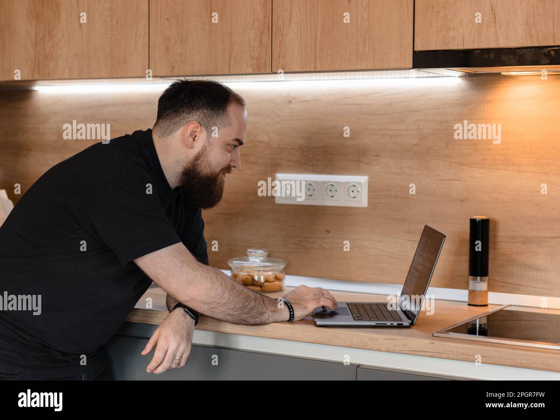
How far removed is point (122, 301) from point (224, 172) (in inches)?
16.4

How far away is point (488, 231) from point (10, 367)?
4.07 feet

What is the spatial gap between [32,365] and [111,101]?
1.12 m

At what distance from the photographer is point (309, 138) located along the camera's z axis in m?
2.05

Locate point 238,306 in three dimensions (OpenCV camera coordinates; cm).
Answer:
(-10, 22, 148)

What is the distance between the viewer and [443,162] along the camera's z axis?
1877mm

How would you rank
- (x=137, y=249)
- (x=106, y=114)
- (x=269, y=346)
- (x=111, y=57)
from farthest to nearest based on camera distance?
(x=106, y=114) > (x=111, y=57) > (x=269, y=346) > (x=137, y=249)

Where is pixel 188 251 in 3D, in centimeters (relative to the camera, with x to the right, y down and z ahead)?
(-20, 9, 140)

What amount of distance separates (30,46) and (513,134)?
152 centimetres

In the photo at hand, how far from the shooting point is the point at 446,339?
4.65 ft

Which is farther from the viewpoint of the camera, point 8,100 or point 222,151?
point 8,100

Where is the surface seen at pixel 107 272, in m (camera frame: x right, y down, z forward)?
(-0.39, 0.14, 1.48)

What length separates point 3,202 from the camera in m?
2.27

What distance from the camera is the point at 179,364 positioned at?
56.4 inches

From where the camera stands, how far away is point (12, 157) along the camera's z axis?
251cm

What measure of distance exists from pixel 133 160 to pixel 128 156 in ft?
0.07

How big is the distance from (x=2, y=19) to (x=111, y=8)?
44cm

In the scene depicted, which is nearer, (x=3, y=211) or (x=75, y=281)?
(x=75, y=281)

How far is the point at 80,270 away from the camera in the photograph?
57.6 inches

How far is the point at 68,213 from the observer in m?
1.42

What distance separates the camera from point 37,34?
207 centimetres

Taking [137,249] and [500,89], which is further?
[500,89]

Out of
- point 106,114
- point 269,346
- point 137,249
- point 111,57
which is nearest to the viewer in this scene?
point 137,249
